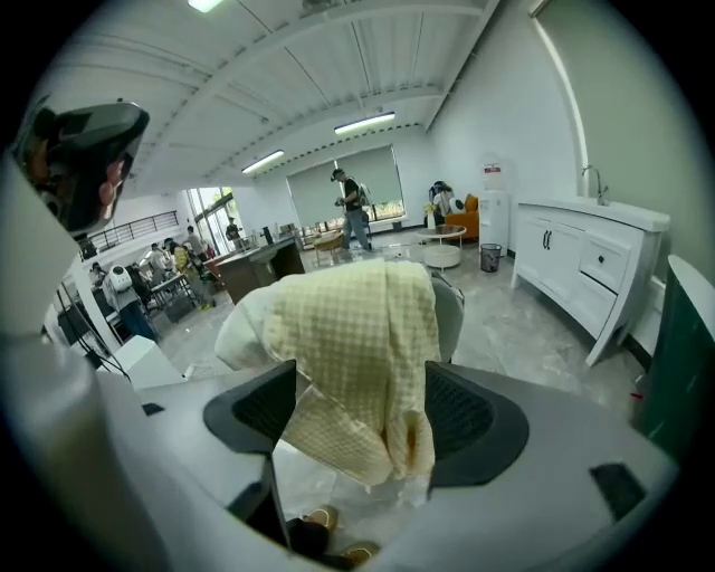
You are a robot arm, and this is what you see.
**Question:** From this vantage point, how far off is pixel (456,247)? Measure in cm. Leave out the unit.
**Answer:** 186.6

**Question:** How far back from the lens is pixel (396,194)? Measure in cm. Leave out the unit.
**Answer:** 439.6

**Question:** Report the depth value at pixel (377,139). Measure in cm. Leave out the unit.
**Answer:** 370.4

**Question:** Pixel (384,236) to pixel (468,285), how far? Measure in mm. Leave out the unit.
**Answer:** 3108

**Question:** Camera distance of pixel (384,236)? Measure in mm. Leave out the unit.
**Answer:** 4258

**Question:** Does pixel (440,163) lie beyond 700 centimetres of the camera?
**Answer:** No.

